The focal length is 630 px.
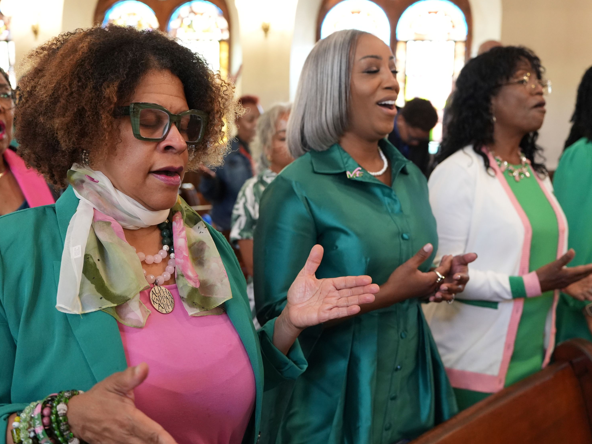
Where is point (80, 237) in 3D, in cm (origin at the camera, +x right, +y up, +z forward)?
(-39, -3, 114)

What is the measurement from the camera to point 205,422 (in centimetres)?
118

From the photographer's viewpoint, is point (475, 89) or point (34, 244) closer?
point (34, 244)

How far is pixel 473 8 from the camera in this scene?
884 cm

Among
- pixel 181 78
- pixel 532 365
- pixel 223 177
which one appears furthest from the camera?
pixel 223 177

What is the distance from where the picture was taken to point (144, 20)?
9.70 m

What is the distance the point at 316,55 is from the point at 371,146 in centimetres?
32

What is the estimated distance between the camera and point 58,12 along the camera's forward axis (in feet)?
29.4

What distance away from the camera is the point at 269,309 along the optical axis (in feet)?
5.46

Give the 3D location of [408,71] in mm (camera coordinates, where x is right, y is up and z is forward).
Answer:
(1661, 2214, 9244)

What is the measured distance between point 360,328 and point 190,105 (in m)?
0.75

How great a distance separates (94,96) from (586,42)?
775 centimetres

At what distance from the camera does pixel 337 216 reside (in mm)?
1663

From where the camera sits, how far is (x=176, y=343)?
1164 mm

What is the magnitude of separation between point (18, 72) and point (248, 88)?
782 cm

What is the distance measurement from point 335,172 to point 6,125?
1.12m

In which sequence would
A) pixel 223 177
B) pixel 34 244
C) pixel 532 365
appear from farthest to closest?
1. pixel 223 177
2. pixel 532 365
3. pixel 34 244

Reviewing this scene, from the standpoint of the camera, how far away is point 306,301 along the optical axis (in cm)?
132

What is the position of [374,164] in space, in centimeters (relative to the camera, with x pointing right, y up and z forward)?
(24, 17, 188)

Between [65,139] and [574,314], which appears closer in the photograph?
[65,139]

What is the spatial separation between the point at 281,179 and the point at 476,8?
8011 mm

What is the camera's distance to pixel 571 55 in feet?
25.1

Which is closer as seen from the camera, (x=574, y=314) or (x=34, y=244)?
(x=34, y=244)
